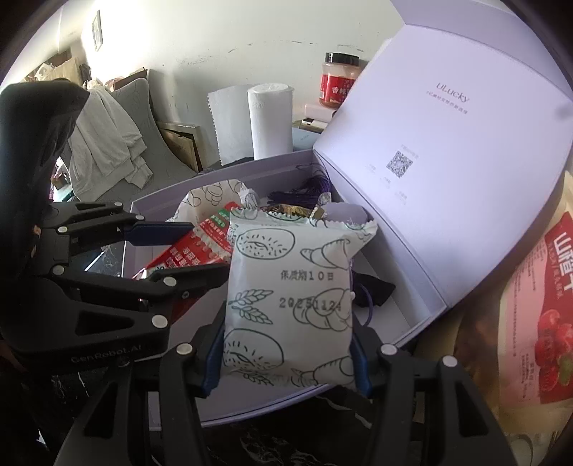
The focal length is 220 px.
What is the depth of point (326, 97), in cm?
31.4
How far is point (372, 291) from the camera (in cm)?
17.9
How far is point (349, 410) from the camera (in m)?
0.134
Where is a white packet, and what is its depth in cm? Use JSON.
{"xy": [289, 306], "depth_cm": 8.2}
